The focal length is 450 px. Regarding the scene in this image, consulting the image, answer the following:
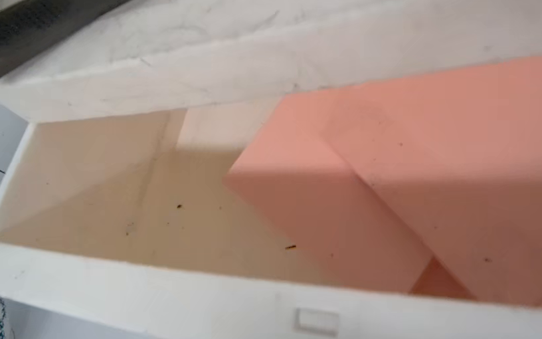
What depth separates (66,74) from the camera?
4.85 inches

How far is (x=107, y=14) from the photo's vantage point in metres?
0.125

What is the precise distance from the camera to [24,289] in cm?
13.0

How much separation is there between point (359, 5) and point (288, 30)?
0.016 metres

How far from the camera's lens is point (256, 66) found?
106 mm

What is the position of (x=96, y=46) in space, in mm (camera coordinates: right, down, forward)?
(-47, -31, 121)

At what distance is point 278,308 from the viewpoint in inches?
3.46

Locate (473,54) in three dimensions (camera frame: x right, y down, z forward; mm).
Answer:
(42, -22, 90)

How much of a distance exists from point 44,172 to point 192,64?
84 millimetres

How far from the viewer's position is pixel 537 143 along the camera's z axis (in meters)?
0.104

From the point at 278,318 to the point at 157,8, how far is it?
0.078 meters

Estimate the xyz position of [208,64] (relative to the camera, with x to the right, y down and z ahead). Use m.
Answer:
(-0.015, -0.024, 0.109)

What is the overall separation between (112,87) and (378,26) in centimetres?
7.5

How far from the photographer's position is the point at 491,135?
0.357ft

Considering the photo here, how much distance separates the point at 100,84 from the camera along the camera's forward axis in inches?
4.88

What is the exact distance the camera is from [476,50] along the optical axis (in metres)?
0.089
